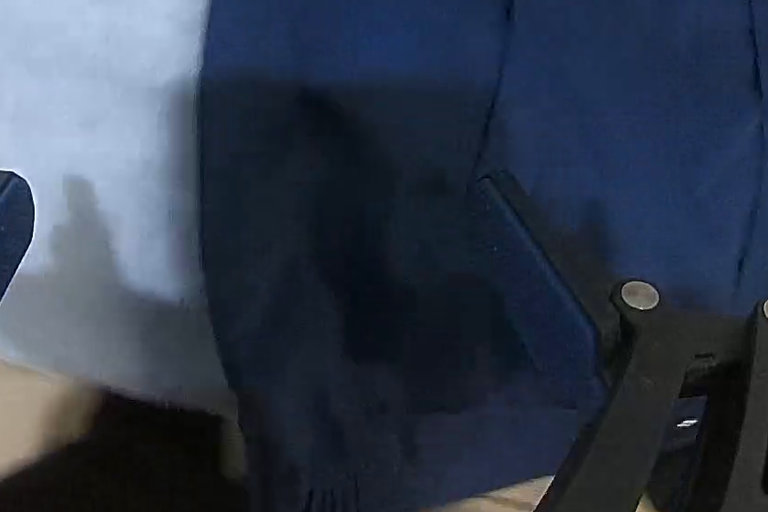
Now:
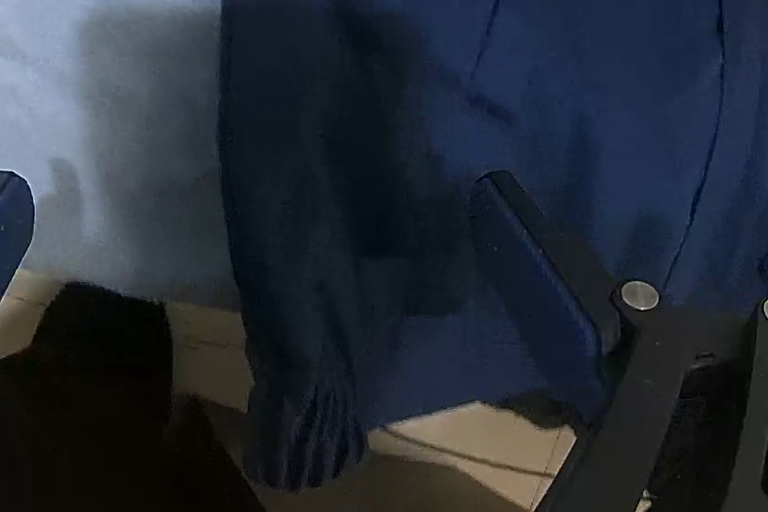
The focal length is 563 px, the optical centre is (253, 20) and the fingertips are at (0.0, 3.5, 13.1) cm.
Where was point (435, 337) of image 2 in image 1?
[456, 432]
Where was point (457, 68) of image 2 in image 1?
[455, 168]
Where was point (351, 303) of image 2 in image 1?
[350, 402]
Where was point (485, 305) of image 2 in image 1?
[510, 401]
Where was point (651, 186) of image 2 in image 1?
[691, 256]
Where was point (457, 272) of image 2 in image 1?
[475, 371]
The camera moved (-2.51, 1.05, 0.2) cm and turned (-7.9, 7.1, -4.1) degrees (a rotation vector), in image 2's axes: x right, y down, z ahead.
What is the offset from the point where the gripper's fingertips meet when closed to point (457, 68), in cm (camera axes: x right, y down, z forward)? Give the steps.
In image 1: (455, 168)
Lens distortion: significant, but it mostly cancels in the depth
Corrected for the turn = (455, 168) rotated by (7.9, -7.1, 4.1) degrees = (367, 95)
Disparity in x = 367 - 457 = -90 px
Pixels from centre = 367 - 253 = 114 px
Depth = (focal length * move right - pixels from centre * move ahead) / disparity = (563 * (-2.51) - 114 * 0.2) / (-90) = (-1413.13 - 22.8) / (-90) = -1435.93 / (-90) = 16.0 cm
Right of the camera ≈ 6.1 cm
Down from the camera ≈ 1.4 cm
From the fingertips = (right, down, depth) - fingertips = (6.1, 1.4, 16.0) - (0.0, 3.5, 13.1) = (6.1, -2.1, 2.9) cm
Is that point where the fingertips would close? no
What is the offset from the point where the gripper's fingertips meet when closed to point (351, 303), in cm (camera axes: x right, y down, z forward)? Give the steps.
In image 1: (350, 402)
Lens distortion: significant, but it mostly cancels in the depth
Corrected for the turn = (350, 402) rotated by (7.9, -7.1, 4.1) degrees = (252, 298)
Disparity in x = 252 - 351 = -99 px
Pixels from centre = 252 - 253 = -1 px
Depth = (focal length * move right - pixels from centre * move ahead) / disparity = (563 * (-2.51) - (-1) * 0.2) / (-99) = (-1413.13 - (-0.2)) / (-99) = -1412.93 / (-99) = 14.3 cm
Right of the camera ≈ 2.7 cm
Down from the camera ≈ 8.0 cm
From the fingertips = (right, down, depth) - fingertips = (2.7, 8.0, 14.3) - (0.0, 3.5, 13.1) = (2.7, 4.5, 1.2) cm
Is that point where the fingertips would close? no
